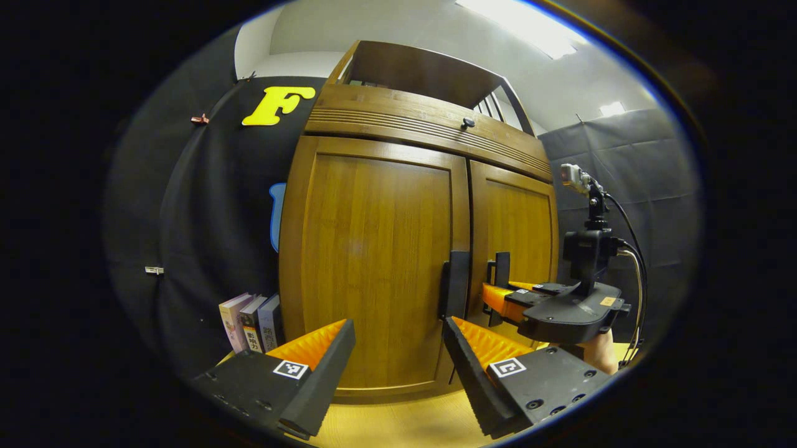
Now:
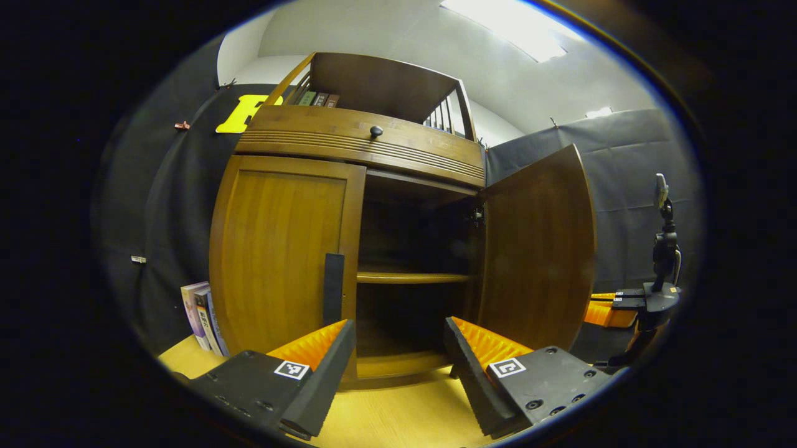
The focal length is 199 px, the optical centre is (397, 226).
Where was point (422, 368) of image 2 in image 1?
hidden
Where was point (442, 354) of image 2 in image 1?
hidden
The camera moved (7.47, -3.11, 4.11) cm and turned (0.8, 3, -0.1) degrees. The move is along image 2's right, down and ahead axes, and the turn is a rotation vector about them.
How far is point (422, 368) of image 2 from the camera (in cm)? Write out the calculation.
Same point in image 1: hidden, so can't triangulate
Depth by eye ≈ 38.7 cm
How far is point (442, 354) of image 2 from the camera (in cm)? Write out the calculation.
Same point in image 1: hidden, so can't triangulate
Depth by eye ≈ 45.2 cm
